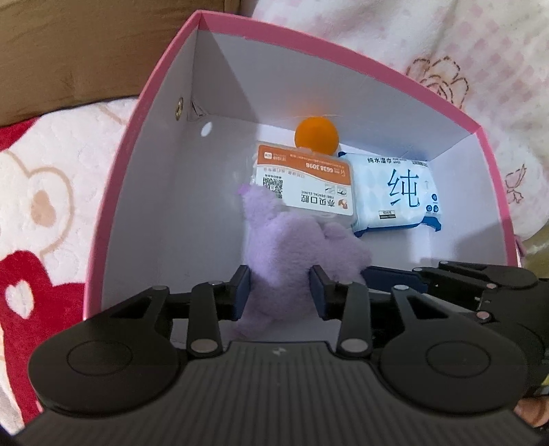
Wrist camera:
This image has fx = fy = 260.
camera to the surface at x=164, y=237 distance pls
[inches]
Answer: 6.9 in
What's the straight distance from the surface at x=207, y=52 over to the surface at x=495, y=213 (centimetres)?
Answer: 28.2 cm
